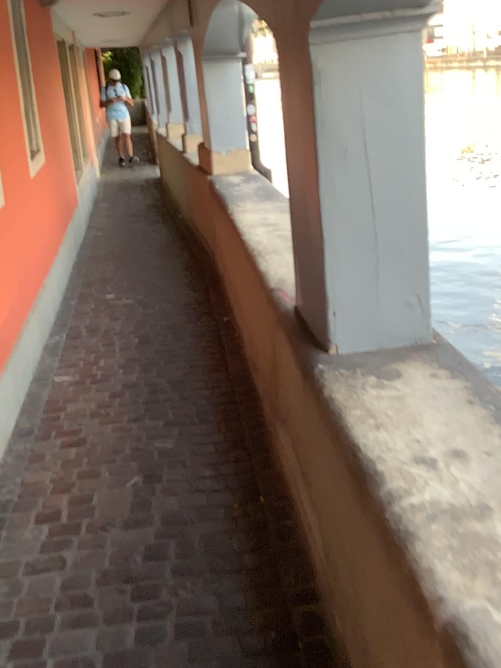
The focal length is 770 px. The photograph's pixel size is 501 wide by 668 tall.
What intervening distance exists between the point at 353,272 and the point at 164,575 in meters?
1.05

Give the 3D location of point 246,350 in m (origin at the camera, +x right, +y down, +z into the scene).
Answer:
(-0.02, 0.07, 3.31)

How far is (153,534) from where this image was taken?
2513mm

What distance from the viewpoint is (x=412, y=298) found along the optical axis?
2.14 meters

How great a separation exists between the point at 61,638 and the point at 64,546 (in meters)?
0.43

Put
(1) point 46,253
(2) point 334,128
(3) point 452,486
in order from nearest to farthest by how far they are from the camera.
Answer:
1. (3) point 452,486
2. (2) point 334,128
3. (1) point 46,253

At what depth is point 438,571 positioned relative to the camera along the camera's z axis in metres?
1.23

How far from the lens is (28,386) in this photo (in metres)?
3.74

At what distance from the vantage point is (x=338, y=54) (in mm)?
1904

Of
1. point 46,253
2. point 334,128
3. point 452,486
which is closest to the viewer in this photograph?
point 452,486

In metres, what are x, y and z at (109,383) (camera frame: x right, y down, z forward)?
(-0.69, 0.24, 3.79)

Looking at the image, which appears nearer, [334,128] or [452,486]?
[452,486]

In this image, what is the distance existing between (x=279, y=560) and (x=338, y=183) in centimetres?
113

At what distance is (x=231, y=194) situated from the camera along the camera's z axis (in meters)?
4.77

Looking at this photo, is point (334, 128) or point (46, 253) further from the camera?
point (46, 253)

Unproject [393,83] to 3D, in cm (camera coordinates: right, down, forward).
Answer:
(36, -64, 194)

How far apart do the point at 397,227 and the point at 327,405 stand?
0.54 meters

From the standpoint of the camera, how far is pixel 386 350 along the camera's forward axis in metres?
2.14

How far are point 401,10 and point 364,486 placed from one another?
1098 mm

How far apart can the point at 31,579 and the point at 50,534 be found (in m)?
0.23

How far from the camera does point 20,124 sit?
4.25 meters

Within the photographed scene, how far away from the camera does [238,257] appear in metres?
3.80
